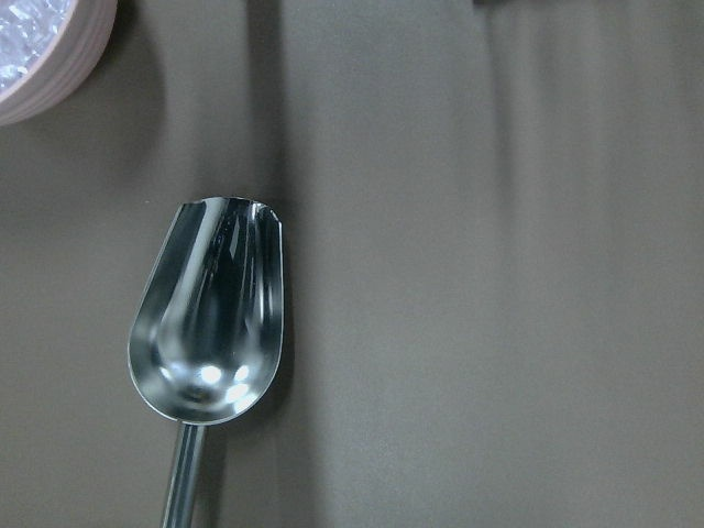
Does the photo show a steel scoop?
yes
